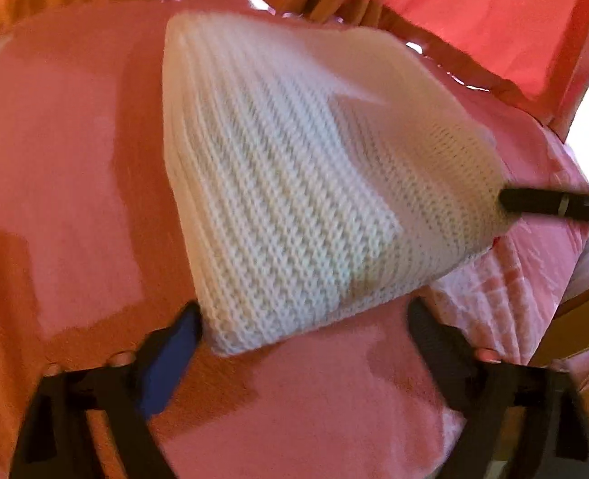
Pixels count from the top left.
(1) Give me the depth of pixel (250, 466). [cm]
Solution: Approximately 9.6 cm.
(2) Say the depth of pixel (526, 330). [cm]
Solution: That's 20.2 cm.
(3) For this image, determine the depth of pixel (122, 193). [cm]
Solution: It's 14.5 cm away.
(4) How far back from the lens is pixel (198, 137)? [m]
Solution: Maybe 0.108 m.
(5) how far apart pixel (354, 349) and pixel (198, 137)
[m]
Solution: Best guess: 0.132 m.
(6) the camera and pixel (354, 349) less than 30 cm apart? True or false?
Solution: True
